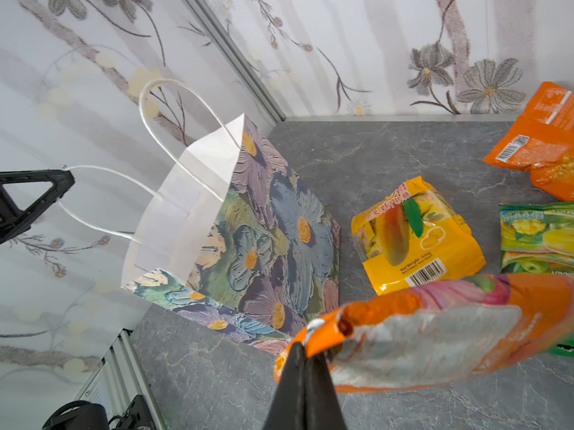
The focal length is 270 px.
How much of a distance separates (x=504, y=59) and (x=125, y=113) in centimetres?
75.4

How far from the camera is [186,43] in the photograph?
675 mm

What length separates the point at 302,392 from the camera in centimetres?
7.7

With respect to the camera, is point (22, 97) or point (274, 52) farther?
point (274, 52)

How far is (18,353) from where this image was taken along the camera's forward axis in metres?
0.620

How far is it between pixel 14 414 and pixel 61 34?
0.770 m

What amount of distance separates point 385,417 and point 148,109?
28.91 inches

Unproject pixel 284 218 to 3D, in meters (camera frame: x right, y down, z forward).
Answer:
(-0.002, 0.004, 0.339)

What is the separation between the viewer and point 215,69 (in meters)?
0.732

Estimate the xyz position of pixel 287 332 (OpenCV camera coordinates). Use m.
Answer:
(0.002, 0.124, 0.308)

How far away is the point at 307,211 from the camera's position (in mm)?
404

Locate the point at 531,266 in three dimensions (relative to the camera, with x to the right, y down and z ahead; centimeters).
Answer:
(27.5, 5.4, 28.6)

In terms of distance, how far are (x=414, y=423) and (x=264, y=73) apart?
0.780 metres

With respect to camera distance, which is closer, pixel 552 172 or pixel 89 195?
pixel 552 172

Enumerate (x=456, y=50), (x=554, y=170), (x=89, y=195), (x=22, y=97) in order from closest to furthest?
(x=554, y=170) < (x=456, y=50) < (x=22, y=97) < (x=89, y=195)

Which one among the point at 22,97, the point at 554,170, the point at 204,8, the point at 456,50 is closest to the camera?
the point at 554,170

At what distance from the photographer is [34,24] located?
518mm

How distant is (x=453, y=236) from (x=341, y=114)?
1.587ft

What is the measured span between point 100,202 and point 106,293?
0.216 meters

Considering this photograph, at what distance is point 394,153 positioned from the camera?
20.45 inches

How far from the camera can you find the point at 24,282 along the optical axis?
598 millimetres

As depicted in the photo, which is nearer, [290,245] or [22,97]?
[290,245]

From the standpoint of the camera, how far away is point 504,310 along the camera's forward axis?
0.297 feet
